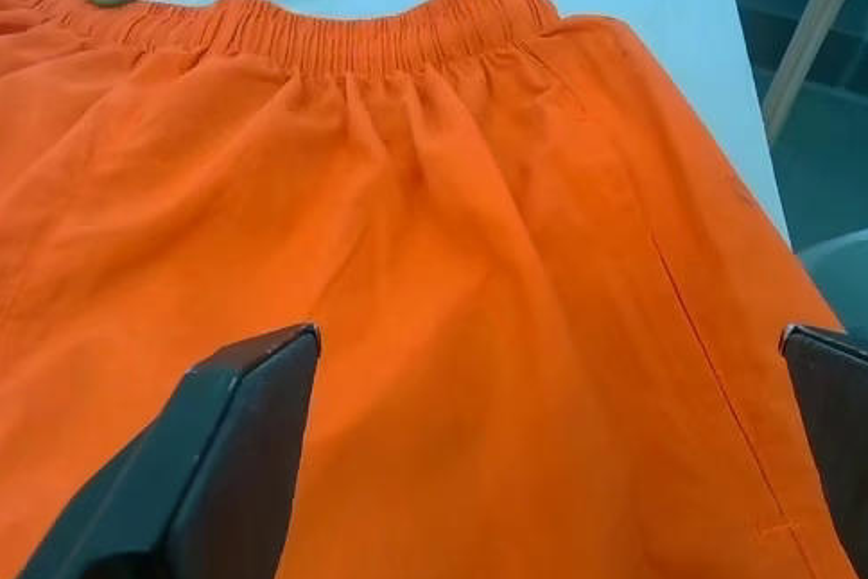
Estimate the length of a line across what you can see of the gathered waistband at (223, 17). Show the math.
True size ≈ 20.1 cm
Endpoints: (36, 10), (542, 29)
Size in pixels = √((542 - 36)² + (29 - 10)²) = 506 px
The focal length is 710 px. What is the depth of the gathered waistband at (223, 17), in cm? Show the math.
Depth = focal length · true size / size in pixels = 710 · 20.1 / 506 = 28.2 cm
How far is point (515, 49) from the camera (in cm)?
26.6
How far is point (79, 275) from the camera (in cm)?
21.6
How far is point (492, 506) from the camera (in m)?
0.178
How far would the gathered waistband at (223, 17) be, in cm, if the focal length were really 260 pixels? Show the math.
Depth = focal length · true size / size in pixels = 260 · 20.1 / 506 = 10.3 cm
